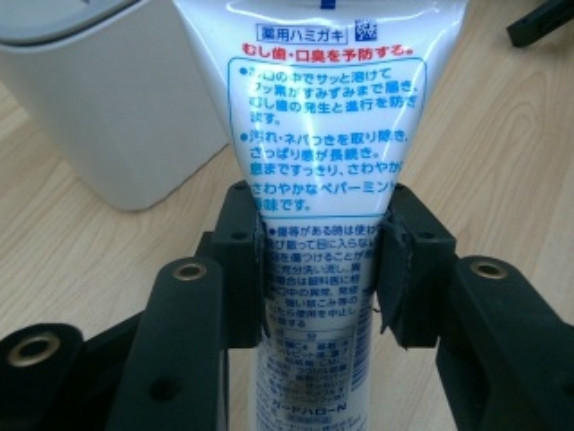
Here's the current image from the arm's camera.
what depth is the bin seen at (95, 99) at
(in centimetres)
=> It's 15 centimeters away.
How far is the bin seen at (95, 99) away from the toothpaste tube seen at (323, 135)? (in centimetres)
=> It comes to 11 centimeters.
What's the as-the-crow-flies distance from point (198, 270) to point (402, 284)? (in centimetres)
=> It's about 4 centimeters.
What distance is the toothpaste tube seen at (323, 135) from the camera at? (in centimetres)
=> Looks like 9 centimeters.
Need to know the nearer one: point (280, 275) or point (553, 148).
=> Pretty sure it's point (280, 275).
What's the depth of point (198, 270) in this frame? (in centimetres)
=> That's 8 centimeters.
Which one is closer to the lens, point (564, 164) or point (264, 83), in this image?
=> Point (264, 83) is closer to the camera.
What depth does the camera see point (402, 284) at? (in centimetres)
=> That's 8 centimeters.
